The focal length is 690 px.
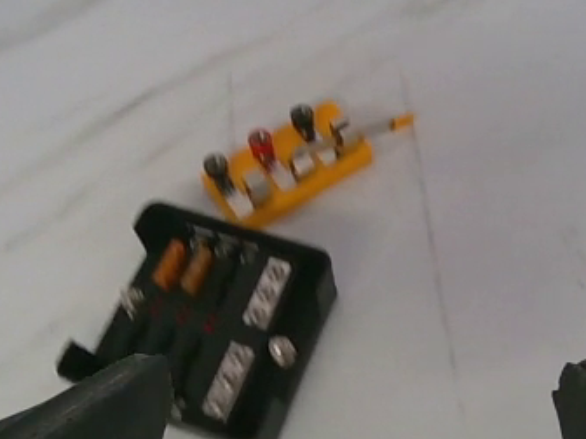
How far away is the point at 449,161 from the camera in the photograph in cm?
33.0

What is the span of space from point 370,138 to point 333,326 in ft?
0.33

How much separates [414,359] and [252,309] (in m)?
0.07

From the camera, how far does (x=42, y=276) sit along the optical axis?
0.33 metres

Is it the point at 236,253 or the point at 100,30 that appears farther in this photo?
the point at 100,30

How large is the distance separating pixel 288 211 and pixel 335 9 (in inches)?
5.08

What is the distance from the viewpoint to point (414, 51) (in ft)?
1.20

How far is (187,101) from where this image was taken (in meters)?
0.37

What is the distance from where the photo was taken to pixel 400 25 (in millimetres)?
376

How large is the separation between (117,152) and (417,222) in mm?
156

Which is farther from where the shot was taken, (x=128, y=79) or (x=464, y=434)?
(x=128, y=79)

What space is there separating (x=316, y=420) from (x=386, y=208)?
10.5cm

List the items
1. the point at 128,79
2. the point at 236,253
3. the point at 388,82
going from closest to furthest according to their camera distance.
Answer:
1. the point at 236,253
2. the point at 388,82
3. the point at 128,79

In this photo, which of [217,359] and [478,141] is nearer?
[217,359]

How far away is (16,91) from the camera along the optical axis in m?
0.39

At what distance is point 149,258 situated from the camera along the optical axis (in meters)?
0.31

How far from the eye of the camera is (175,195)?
13.56 inches

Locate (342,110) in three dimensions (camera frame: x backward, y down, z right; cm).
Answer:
(-35.4, -5.5, 2.6)

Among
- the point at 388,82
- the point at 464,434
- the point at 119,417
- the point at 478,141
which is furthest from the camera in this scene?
the point at 388,82

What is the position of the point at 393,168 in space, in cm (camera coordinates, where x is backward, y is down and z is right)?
(-33.3, -2.5, 4.9)

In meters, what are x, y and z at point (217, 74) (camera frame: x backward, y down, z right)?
(-0.378, -0.076, -0.039)

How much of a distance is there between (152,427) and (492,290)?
19.4cm

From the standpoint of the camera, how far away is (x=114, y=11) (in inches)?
16.22
